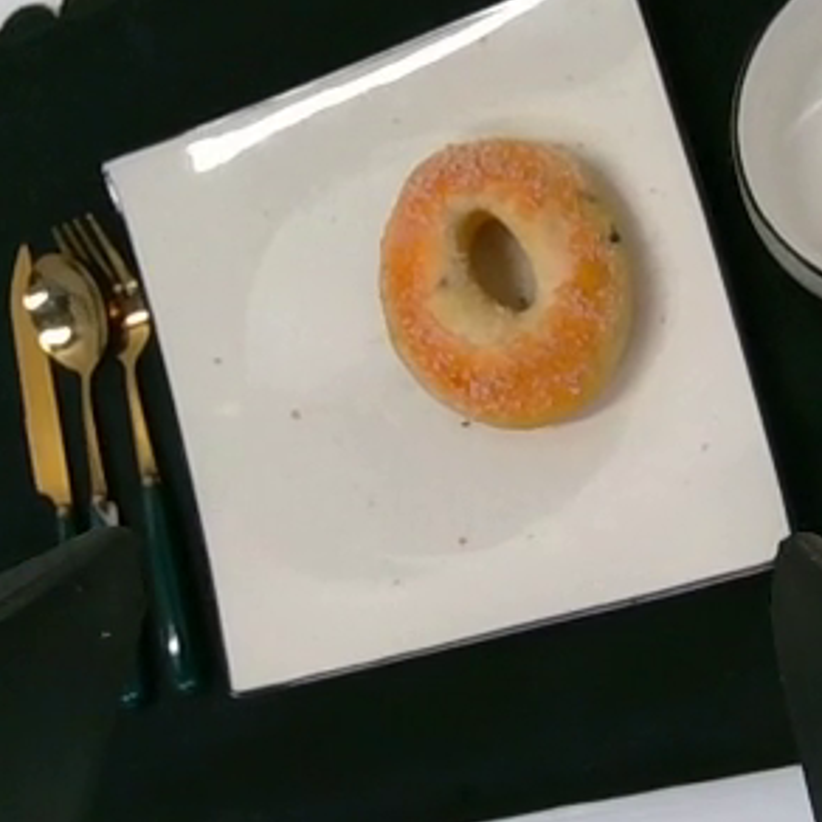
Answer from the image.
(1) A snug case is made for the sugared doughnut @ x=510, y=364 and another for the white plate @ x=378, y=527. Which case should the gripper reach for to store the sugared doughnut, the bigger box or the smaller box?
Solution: the smaller box
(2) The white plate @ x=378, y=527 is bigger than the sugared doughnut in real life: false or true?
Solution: true
